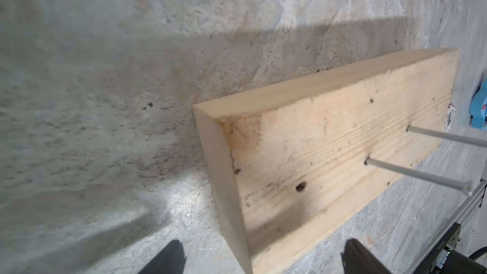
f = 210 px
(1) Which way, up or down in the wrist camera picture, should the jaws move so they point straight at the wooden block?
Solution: Direction: up.
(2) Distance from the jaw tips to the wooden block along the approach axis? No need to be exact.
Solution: 11 mm.
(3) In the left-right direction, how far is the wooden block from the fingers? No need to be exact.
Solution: Just about 10 mm to the right.
